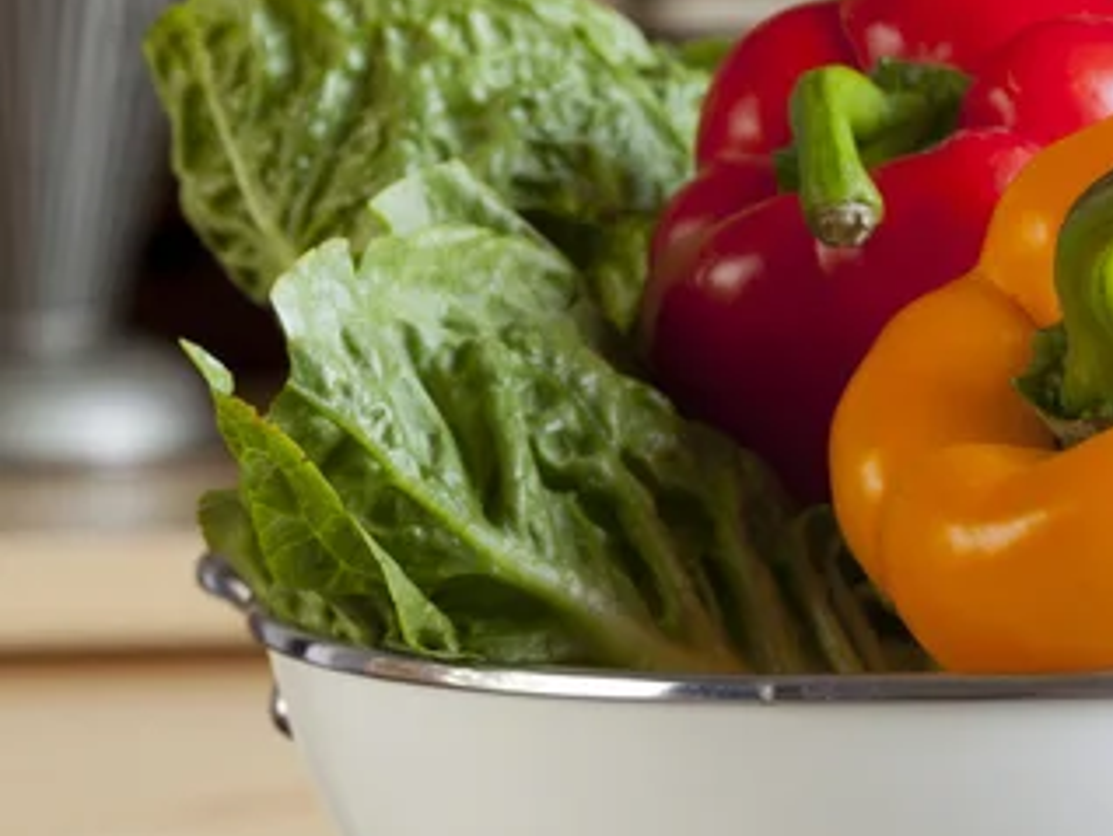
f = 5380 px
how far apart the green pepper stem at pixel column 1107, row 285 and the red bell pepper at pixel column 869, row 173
4.0 inches
